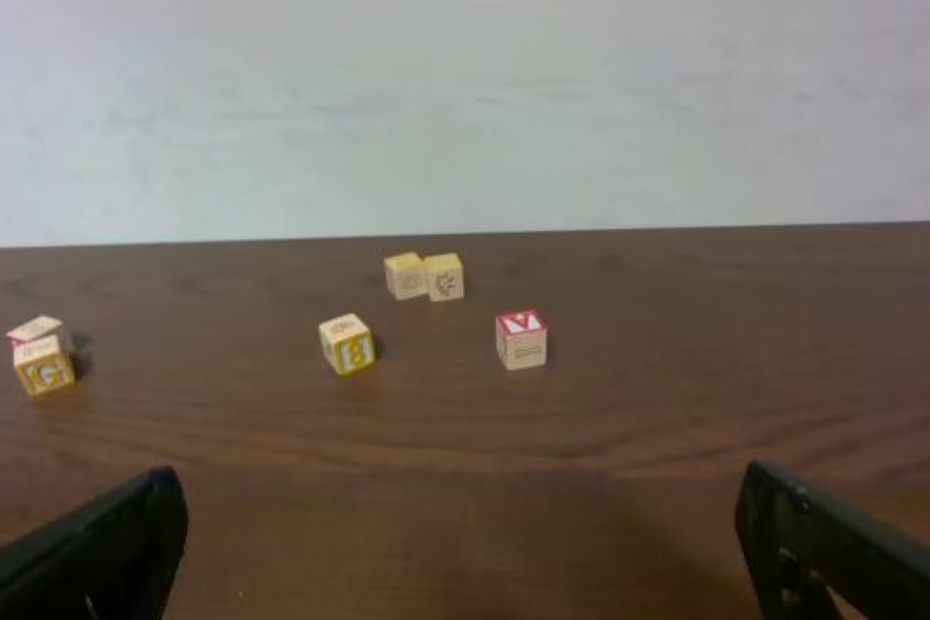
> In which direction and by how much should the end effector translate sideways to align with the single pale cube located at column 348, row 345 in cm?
left: 7.4 centimetres
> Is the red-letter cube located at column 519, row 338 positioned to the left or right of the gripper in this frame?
right
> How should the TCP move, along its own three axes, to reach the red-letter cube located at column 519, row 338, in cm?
right: 4.6 centimetres / down: 10.8 centimetres / forward: 27.2 centimetres
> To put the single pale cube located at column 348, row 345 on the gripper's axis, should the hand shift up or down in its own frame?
down
